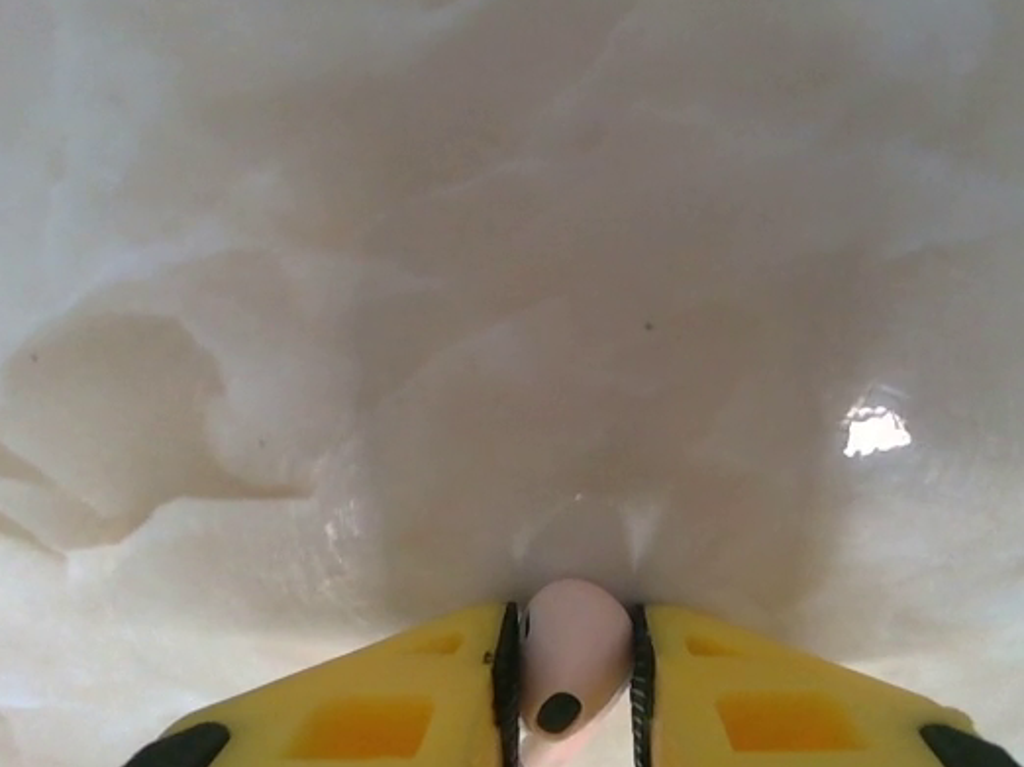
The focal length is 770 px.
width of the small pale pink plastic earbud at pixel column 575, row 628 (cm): 1
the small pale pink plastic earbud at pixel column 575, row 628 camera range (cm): 8
